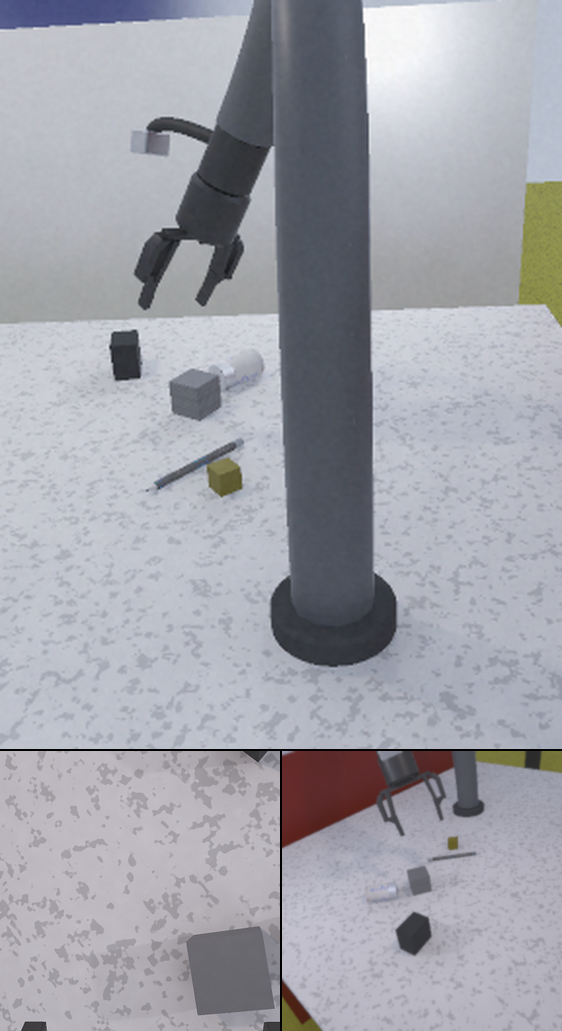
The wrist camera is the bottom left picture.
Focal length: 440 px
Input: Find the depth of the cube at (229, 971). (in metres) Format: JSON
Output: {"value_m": 0.226}
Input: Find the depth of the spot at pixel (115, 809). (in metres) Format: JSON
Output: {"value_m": 0.281}
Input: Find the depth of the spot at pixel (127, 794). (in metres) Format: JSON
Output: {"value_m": 0.279}
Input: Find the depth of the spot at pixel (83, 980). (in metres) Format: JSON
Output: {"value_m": 0.285}
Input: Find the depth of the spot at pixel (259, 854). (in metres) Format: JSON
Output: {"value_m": 0.260}
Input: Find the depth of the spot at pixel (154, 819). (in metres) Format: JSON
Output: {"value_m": 0.275}
